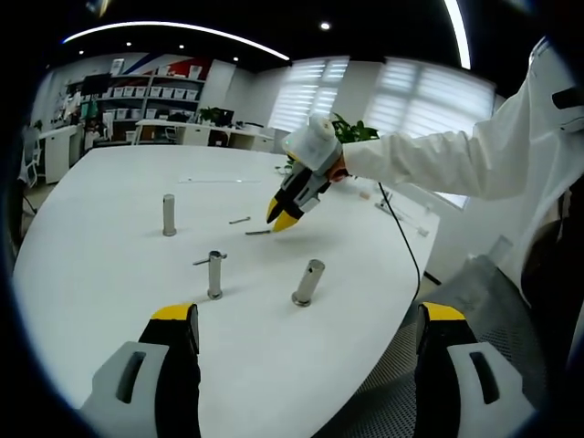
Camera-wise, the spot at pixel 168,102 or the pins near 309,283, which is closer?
The pins near 309,283
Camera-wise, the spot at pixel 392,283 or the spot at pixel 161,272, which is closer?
The spot at pixel 161,272
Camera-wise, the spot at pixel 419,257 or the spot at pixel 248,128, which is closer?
The spot at pixel 419,257
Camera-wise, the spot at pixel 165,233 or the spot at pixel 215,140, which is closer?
The spot at pixel 165,233
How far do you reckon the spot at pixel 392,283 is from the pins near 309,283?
Approx. 214 millimetres
